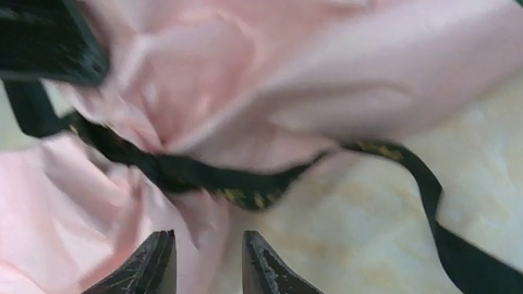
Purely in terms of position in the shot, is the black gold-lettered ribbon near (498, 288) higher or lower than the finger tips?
lower
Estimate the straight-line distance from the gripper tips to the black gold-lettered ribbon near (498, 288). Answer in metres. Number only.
0.142
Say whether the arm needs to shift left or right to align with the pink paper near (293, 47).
right
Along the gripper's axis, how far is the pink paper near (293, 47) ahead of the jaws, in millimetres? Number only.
72
